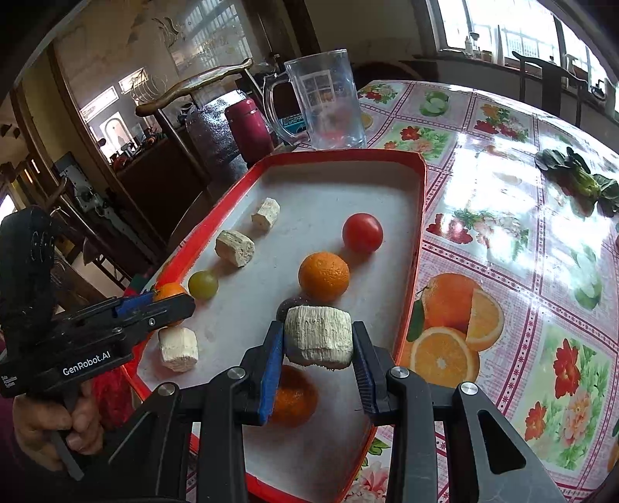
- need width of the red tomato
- Maybe 0.031 m.
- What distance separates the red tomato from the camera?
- Around 0.170 m.
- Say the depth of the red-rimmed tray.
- Depth: 0.102 m.
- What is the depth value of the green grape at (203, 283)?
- It's 0.186 m away.
